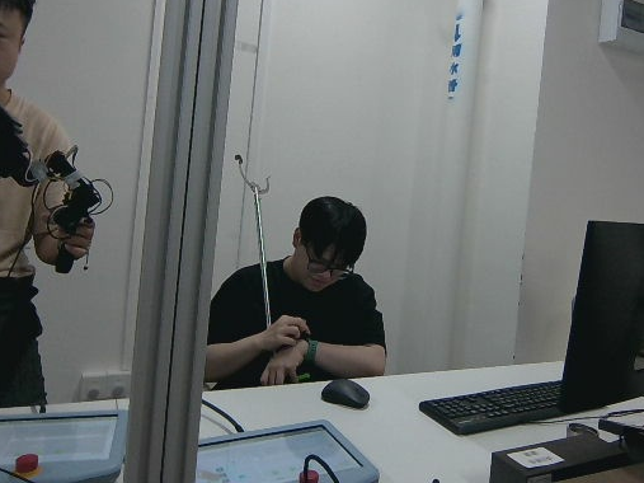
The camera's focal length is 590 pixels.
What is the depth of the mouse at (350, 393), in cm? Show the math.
Physical span ≈ 10.0 cm
Edge pixels: (324, 387), (368, 397)
Apparent span = √((368 - 324)² + (397 - 387)²) = 45 px
Distance = focal length × physical span / apparent span = 590 × 10.0 / 45 = 131.1 cm
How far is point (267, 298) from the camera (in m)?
1.642
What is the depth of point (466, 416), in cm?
120.1
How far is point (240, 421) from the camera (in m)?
1.109
